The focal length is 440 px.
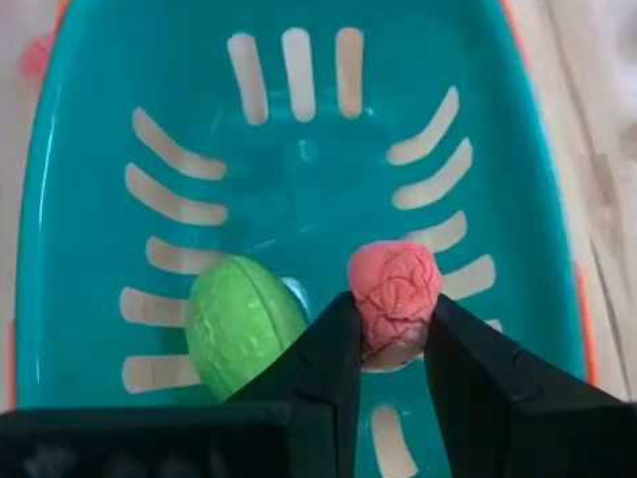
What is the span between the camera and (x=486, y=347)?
7.3cm

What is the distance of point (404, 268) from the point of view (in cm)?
9.7

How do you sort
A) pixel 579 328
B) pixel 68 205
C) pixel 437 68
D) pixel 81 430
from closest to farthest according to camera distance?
pixel 81 430 → pixel 579 328 → pixel 68 205 → pixel 437 68

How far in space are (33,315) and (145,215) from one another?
7.8 cm

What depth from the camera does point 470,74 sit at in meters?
0.172

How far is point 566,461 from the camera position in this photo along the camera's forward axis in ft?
0.151

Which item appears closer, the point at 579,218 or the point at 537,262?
the point at 537,262

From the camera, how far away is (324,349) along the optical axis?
0.073 m

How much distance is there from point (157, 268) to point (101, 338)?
5.3 cm

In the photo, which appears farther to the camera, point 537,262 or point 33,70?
point 33,70

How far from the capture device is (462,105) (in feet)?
0.602

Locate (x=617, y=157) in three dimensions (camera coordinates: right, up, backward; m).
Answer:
(0.176, 0.048, -0.241)

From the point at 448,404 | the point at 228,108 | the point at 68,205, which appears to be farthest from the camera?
the point at 228,108

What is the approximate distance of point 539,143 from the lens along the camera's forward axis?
13.3cm

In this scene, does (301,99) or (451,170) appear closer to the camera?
(451,170)

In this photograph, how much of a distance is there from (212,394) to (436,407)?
0.133 m

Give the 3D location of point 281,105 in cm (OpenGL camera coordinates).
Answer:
(-2.0, 7.5, -25.1)

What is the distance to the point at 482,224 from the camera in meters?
0.175

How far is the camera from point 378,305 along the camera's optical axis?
0.095 meters

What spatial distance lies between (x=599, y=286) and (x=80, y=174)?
0.802ft

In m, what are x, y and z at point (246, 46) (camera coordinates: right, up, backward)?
(-0.035, 0.094, -0.218)

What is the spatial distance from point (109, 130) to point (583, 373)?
0.597 ft

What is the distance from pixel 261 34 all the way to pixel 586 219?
19.8cm
